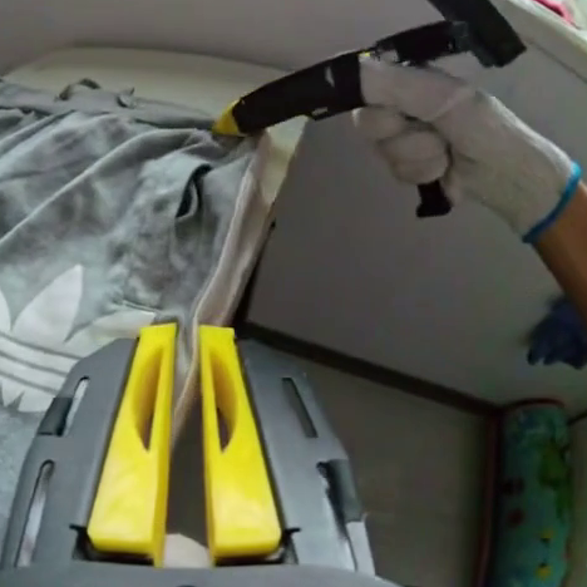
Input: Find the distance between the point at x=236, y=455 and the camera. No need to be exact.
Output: about 72 mm
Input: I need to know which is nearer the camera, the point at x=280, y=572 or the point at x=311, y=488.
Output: the point at x=280, y=572
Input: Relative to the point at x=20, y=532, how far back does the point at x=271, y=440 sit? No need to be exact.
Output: about 34 mm
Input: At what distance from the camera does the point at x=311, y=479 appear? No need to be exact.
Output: about 70 mm
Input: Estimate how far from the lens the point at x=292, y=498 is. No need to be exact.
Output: about 65 mm
